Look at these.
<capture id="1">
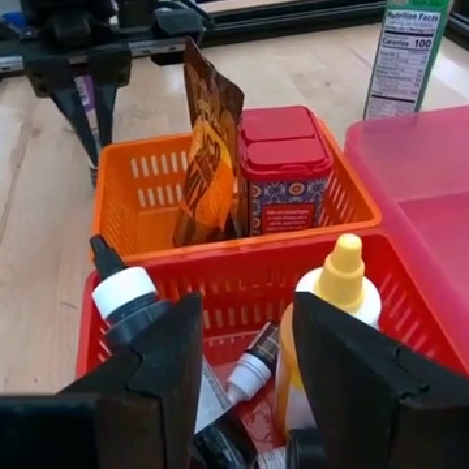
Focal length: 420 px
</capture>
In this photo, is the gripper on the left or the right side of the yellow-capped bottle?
left

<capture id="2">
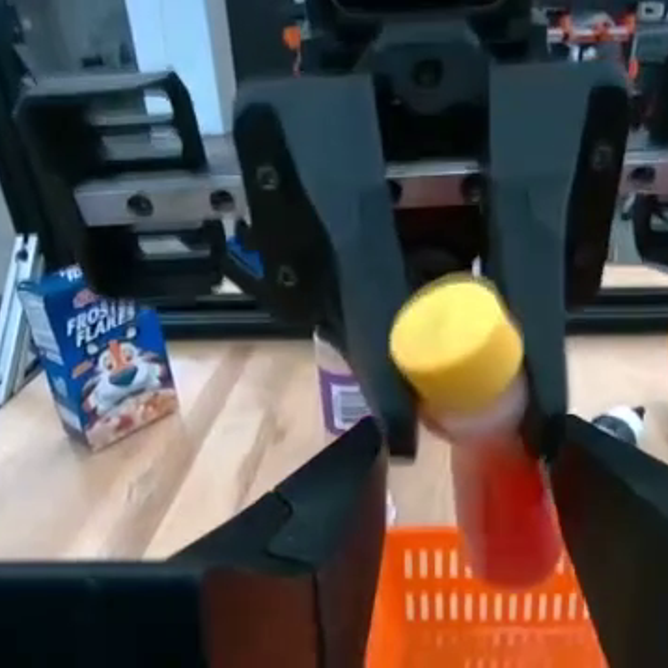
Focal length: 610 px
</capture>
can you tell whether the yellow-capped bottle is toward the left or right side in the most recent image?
right

